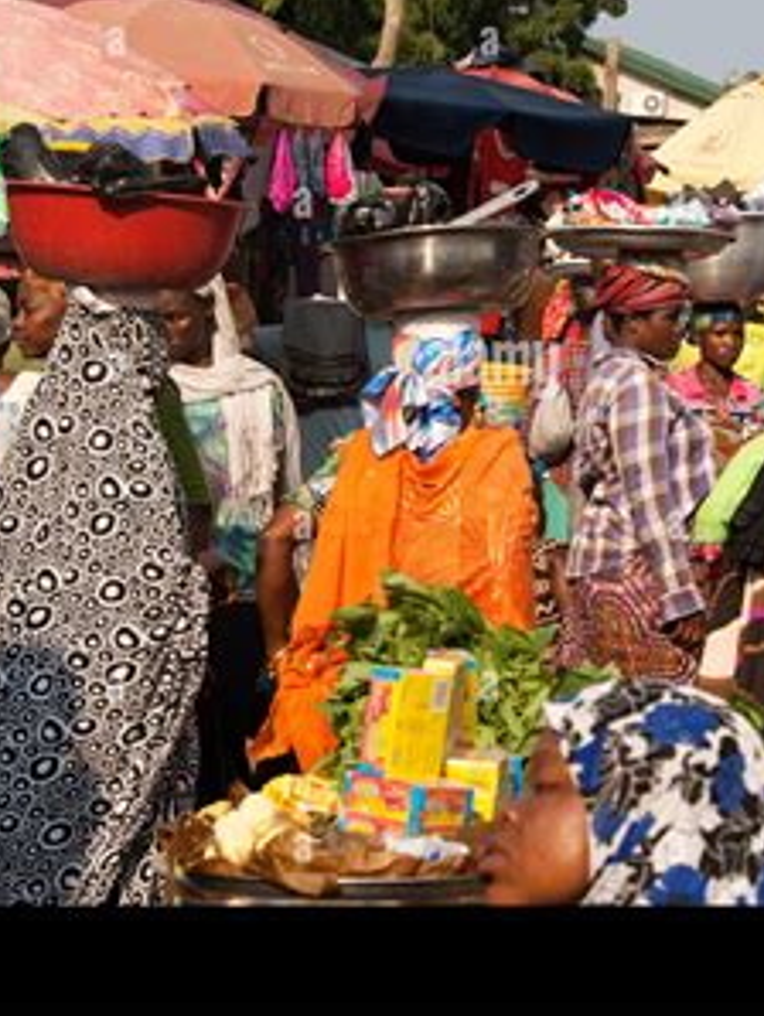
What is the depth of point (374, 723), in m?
5.434
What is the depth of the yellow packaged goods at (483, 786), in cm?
530.5
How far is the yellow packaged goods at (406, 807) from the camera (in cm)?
522.7
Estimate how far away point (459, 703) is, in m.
5.508
